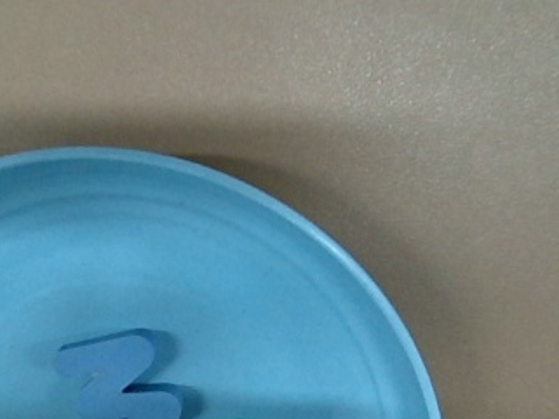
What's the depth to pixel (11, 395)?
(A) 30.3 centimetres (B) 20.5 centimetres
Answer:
B
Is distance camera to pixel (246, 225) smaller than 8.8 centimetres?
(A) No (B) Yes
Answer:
A
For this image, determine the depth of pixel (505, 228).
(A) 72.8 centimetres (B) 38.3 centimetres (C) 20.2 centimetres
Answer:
C
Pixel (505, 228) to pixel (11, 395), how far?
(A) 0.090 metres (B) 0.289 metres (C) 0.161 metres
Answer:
C
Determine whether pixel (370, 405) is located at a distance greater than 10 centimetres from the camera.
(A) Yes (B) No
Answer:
A
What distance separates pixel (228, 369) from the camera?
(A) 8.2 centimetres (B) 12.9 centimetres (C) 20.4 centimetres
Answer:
C
